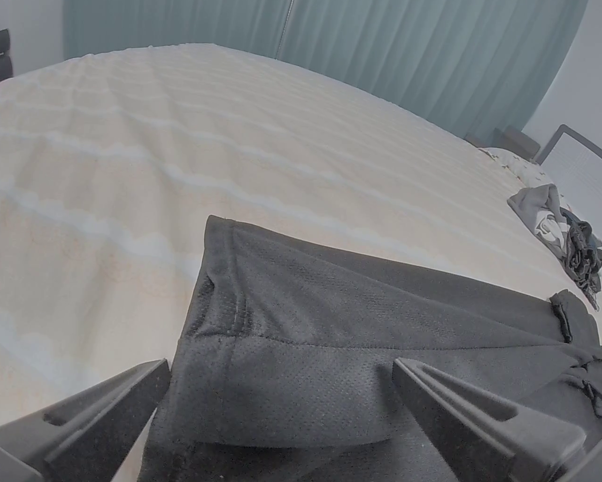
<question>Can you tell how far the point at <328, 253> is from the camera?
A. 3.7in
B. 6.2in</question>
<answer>B. 6.2in</answer>
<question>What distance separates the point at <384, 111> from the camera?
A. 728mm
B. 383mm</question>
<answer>A. 728mm</answer>
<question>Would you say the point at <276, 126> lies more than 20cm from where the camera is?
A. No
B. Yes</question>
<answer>B. Yes</answer>
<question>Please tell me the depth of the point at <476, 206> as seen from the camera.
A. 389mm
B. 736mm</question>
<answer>A. 389mm</answer>
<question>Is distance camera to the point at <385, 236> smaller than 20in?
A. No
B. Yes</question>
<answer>B. Yes</answer>
